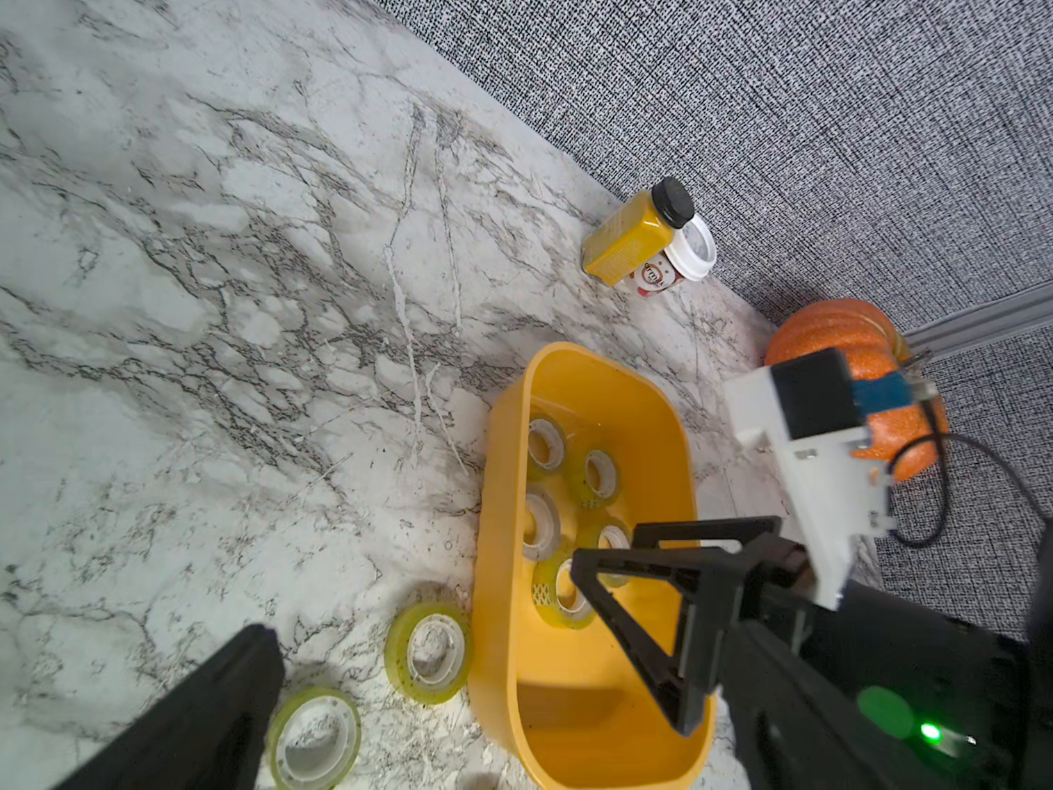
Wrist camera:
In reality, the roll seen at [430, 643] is 1.9 inches wide.
